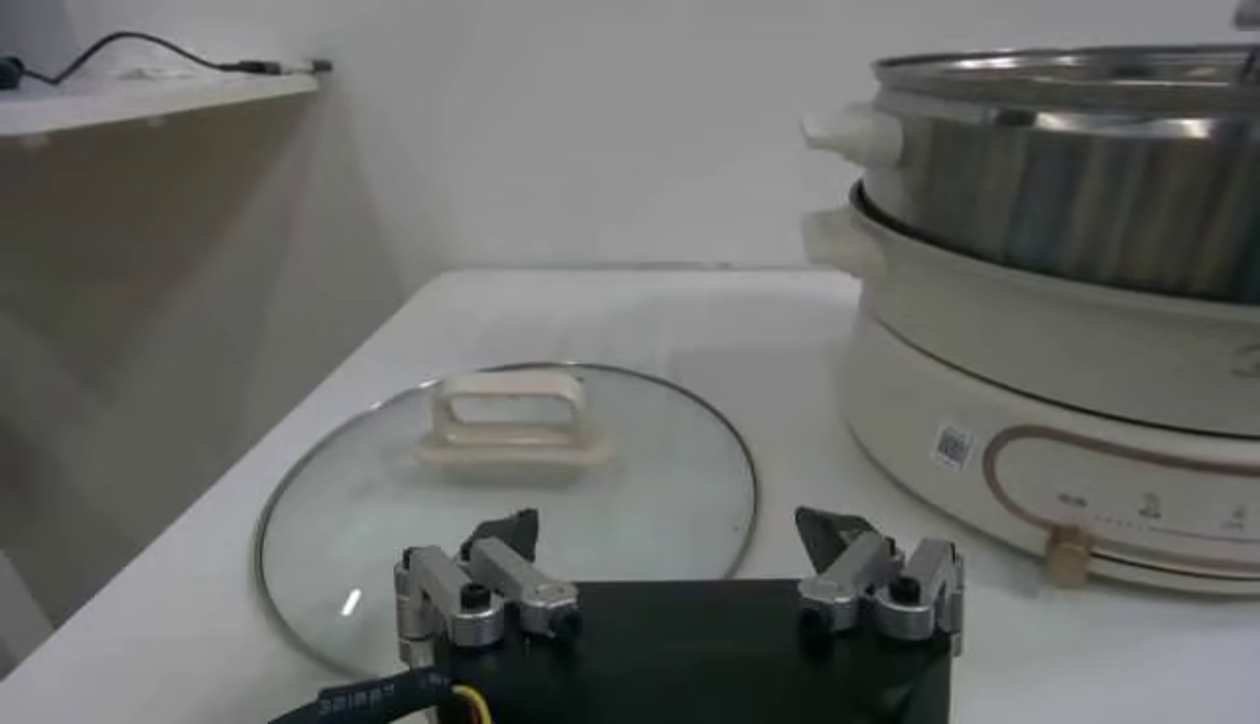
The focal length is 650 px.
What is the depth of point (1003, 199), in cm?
26.6
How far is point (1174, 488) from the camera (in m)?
0.265
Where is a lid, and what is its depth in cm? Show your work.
Pixel: (587, 443)
Edge pixels: (255, 571), (737, 434)
Size in pixels = √((737 − 255)² + (571 − 434)²) = 501 px
Actual size ≈ 28.6 cm
Distance = focal length × actual size / size in pixels = 650 × 28.6 / 501 = 37.1 cm
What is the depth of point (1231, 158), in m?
0.213
